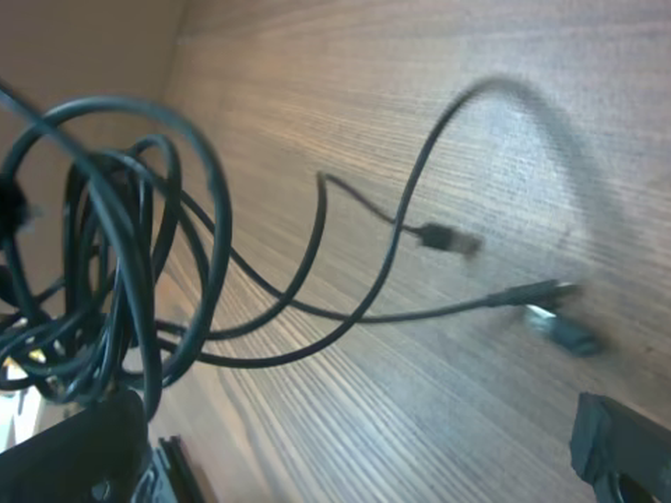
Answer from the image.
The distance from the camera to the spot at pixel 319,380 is 33.6cm.
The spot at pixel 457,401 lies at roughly 24.2cm from the camera.
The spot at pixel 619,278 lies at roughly 18.6cm from the camera.
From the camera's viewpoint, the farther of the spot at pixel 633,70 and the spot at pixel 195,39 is the spot at pixel 195,39.
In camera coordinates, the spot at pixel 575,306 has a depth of 19.9cm.
